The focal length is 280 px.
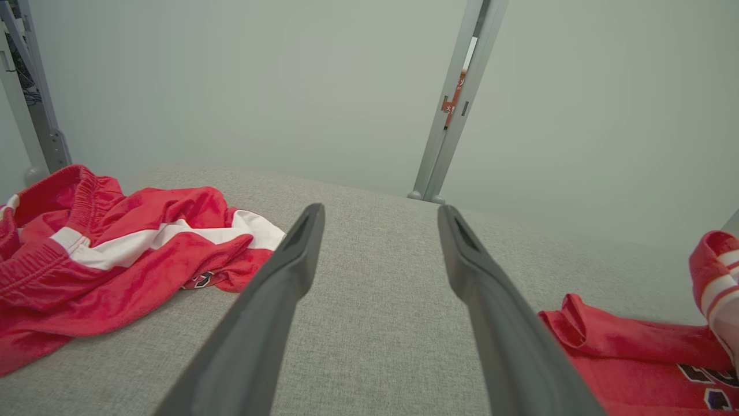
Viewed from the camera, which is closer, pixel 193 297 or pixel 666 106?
pixel 193 297

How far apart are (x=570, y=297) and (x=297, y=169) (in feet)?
2.15

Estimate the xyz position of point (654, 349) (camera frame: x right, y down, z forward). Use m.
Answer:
(0.250, 0.132, 0.231)

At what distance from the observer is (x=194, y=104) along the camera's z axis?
26.94 inches

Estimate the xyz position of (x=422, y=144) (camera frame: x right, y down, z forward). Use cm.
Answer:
(13.9, -13.8, 72.4)

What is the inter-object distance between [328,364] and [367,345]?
1.31 inches

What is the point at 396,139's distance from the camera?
2.353ft

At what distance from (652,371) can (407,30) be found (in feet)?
2.16

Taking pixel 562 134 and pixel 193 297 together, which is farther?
pixel 562 134

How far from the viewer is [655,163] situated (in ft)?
2.40

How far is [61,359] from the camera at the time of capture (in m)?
0.17

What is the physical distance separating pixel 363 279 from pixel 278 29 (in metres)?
0.59

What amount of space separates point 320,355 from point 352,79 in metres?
0.60

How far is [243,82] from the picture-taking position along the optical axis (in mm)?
659

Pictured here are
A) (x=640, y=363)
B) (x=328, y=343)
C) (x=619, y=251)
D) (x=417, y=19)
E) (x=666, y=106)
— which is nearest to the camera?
(x=328, y=343)

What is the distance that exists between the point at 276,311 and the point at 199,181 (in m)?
0.39

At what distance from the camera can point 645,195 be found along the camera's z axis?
0.77 meters

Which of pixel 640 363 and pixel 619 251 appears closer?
pixel 640 363

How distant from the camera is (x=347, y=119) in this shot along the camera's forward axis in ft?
2.29

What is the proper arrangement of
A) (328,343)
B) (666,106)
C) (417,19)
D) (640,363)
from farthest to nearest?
(666,106)
(417,19)
(640,363)
(328,343)

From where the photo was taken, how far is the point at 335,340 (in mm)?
215

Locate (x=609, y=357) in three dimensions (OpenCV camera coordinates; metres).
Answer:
(0.211, 0.139, 0.236)

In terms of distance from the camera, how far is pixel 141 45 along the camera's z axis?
622mm
